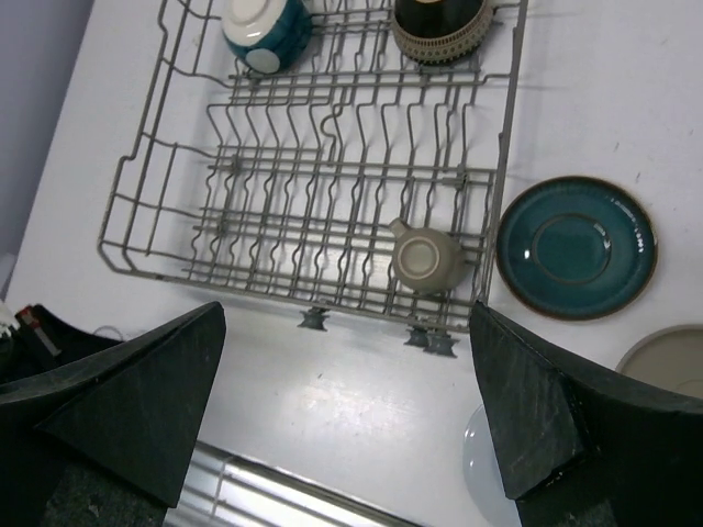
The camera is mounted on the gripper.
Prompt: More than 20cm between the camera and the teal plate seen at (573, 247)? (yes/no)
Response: yes

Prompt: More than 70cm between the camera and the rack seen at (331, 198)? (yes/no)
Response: no

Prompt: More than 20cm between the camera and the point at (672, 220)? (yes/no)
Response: yes

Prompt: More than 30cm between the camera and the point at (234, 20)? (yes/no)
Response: yes

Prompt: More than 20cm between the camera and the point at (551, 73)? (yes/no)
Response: yes

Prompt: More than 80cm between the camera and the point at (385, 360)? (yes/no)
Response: no

